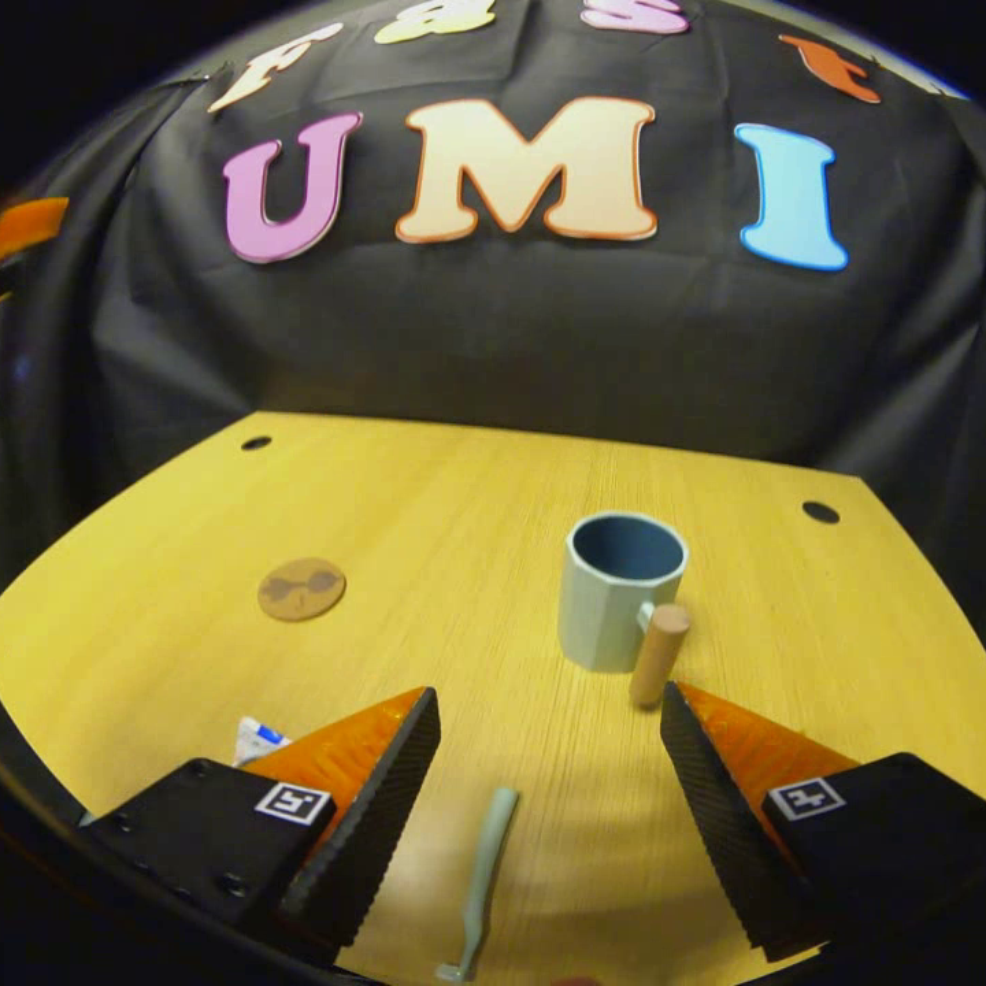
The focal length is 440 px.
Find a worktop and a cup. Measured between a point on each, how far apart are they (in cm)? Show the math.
Worktop: at (443, 548), depth ≈ 41.4 cm
Cup: at (618, 589), depth ≈ 24.4 cm
Difference across the image ≈ 14.5 cm
Depth difference = 41.4 − 24.4 = 17.0 cm
Distance = √(difference across the image² + depth difference²) = √(14.5² + 17.0²) = 22.3 cm
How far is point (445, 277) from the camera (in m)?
0.55
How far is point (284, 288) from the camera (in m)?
0.51
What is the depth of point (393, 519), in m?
0.45
